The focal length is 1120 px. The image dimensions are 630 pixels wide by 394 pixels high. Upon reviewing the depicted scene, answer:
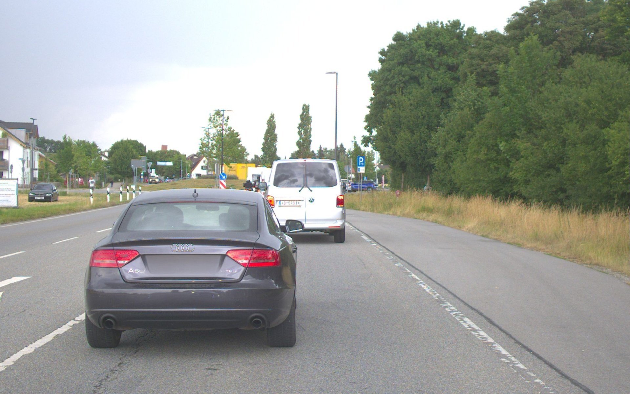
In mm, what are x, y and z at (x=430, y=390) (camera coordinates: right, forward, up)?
(846, 8108, -1412)

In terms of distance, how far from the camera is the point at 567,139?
43.6 m

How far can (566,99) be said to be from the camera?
4572 centimetres

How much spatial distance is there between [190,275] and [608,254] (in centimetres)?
1570

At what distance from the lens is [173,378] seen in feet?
28.0

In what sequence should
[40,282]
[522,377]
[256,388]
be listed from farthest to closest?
[40,282] > [522,377] > [256,388]

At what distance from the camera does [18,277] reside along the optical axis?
57.3 ft

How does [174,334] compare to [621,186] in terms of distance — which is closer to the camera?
[174,334]

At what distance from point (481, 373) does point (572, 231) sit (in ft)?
61.8

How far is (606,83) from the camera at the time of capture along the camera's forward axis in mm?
38443

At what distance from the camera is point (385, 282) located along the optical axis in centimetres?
1627

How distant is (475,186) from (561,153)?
8.60 meters

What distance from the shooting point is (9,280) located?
1687 centimetres

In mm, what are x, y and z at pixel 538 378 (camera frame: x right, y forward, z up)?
(1735, 8642, -1412)

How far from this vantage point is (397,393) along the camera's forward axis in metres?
7.93

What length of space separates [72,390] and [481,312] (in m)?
5.95

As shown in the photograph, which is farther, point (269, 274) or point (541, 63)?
point (541, 63)

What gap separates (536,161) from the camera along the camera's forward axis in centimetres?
4421

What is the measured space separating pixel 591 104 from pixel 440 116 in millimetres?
30359

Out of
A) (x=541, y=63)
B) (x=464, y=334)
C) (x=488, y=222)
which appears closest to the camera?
(x=464, y=334)

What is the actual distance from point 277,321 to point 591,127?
114 feet

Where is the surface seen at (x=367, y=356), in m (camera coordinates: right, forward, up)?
(0.47, 9.62, -1.39)
